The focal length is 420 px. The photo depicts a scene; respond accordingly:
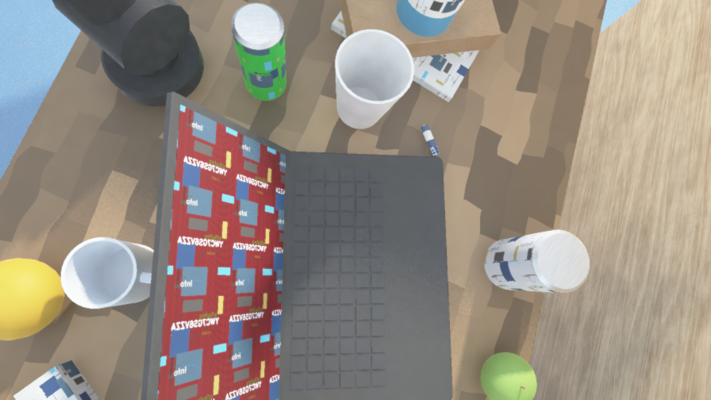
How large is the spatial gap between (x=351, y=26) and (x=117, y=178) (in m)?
0.34

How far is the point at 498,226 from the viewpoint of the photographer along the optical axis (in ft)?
1.85

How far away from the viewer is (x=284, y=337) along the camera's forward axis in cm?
48.7

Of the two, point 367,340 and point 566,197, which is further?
point 566,197

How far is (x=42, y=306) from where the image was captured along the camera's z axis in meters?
0.42

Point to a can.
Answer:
(538, 263)

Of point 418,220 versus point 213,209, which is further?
point 418,220

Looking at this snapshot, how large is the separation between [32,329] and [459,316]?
0.47m

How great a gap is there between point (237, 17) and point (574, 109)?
1.589 feet

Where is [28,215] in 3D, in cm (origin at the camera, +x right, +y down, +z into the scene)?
(-37.9, 1.8, 48.4)

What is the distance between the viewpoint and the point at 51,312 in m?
0.43

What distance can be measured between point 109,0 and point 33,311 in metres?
0.31

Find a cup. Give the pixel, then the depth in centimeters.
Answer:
[370,76], 54.2 centimeters

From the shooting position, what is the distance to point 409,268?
52.4cm

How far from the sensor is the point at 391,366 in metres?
0.50

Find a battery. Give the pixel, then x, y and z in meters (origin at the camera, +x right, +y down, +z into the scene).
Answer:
(430, 140), at (0.101, -0.080, 0.562)

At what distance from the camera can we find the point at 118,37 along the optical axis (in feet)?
1.27

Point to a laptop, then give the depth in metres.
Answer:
(294, 271), 0.502 metres

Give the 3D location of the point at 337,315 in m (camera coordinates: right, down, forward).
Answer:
(-0.021, 0.138, 0.500)

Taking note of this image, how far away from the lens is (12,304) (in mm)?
400
